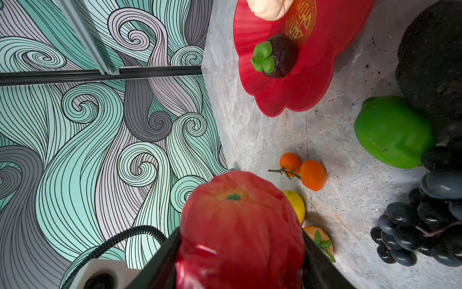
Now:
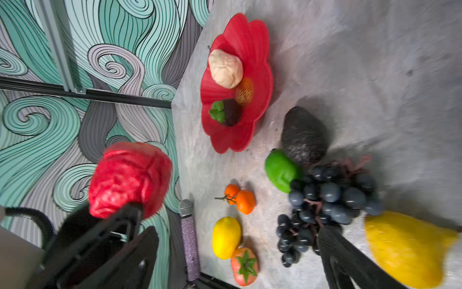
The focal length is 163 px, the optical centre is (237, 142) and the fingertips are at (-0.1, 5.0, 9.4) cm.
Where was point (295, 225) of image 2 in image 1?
[430, 222]
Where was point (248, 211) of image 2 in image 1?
[317, 186]
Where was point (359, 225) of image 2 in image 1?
out of view
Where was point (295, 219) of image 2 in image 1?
[430, 213]
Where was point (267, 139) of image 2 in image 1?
[348, 86]
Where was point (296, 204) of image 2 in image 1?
[451, 195]
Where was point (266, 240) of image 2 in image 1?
[345, 221]
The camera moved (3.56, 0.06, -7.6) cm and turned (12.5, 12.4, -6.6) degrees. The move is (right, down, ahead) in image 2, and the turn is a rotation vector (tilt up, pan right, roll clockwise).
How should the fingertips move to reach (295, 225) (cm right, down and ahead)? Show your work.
Match in image 1: (430, 222)
Lens distortion: small
With the camera's turn undone = (430, 222) rotated by (-12.5, -12.4, 6.6) degrees = (370, 269)
Parallax in x = 370 − 295 = 75 px
Pixels from centre = 370 − 237 = 133 px
Depth = (focal length × move right − pixels from centre × move ahead) ÷ parallax = (163 × 3.56 − 133 × (-7.6)) ÷ 75 = (580.28 − (-1010.8)) ÷ 75 = 1591.08 ÷ 75 = 21.2 cm
Right of the camera ≈ 7.6 cm
Down from the camera ≈ 10.1 cm
From the fingertips = (right, down, depth) − fingertips = (7.6, 10.1, 21.2) − (-0.1, 5.0, 9.4) = (7.7, 5.1, 11.8) cm
Would closing now pinch that exact spot? no
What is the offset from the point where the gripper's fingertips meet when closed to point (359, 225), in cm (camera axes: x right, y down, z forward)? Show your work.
Match in image 1: out of view, so can't triangulate
Depth ≈ 19.2 cm
Right of the camera ≈ 14.3 cm
Down from the camera ≈ 9.2 cm
From the fingertips = (right, down, depth) − fingertips = (14.3, 9.2, 19.2) − (-0.1, 5.0, 9.4) = (14.4, 4.2, 9.8) cm
Would closing now pinch that exact spot? no
